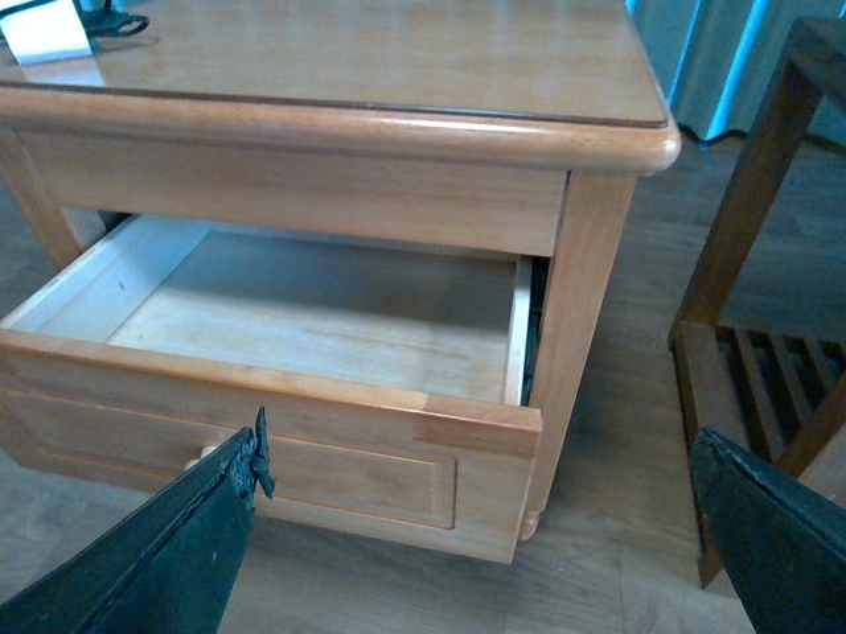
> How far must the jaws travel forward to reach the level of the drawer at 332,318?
Approx. 32.6 centimeters
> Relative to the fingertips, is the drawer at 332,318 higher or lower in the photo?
Higher
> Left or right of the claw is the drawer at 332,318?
Left
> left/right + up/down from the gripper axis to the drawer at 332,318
8.9 centimeters left, then 15.9 centimeters down
